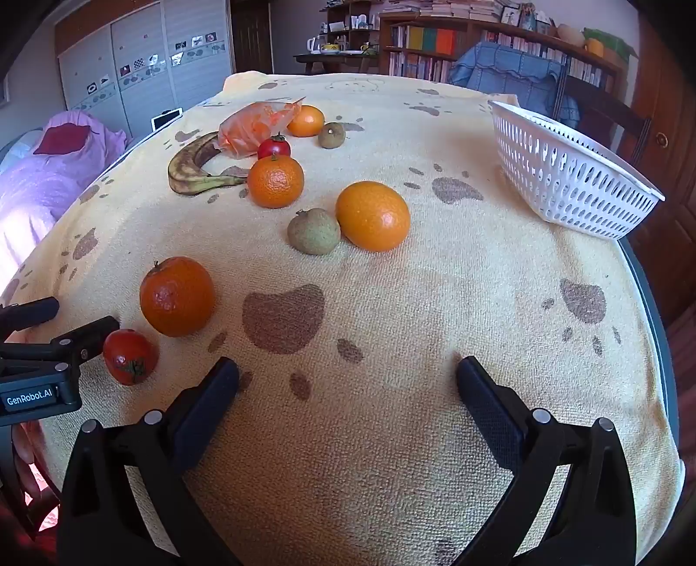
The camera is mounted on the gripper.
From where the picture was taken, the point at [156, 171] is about 23.9 cm away.
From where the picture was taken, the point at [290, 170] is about 16.5 cm away.
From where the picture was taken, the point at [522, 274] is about 14.4 cm away.
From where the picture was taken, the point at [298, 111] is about 21.7 cm away.
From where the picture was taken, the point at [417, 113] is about 30.9 cm away.
